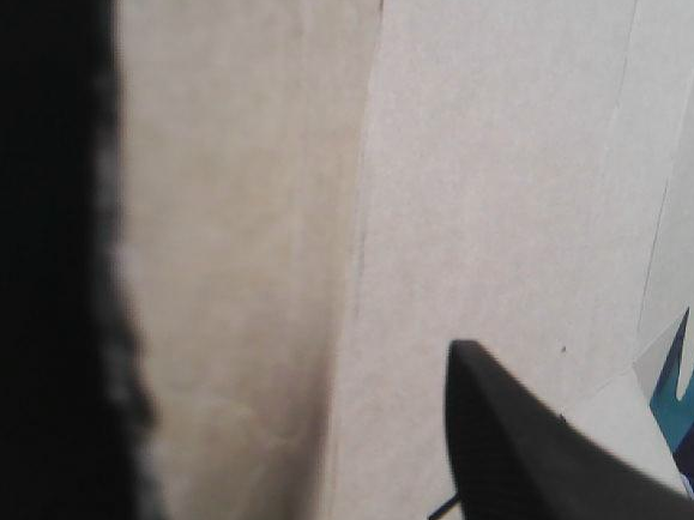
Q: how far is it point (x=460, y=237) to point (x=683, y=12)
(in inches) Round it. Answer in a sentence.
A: From point (x=460, y=237) to point (x=683, y=12) it is 8 inches.
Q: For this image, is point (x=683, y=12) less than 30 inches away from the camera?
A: Yes
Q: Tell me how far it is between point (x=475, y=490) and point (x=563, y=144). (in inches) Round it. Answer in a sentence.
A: As the crow flies, point (x=475, y=490) to point (x=563, y=144) is 6 inches.
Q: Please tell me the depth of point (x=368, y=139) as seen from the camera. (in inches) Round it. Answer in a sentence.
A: The z-distance from the camera to point (x=368, y=139) is 6 inches.
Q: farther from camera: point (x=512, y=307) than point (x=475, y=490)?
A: Yes
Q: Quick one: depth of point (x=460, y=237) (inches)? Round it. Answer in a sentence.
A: From where the picture was taken, point (x=460, y=237) is about 7 inches away.
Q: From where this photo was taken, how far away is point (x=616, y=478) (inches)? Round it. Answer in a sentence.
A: The distance from the camera to point (x=616, y=478) is 3 inches.
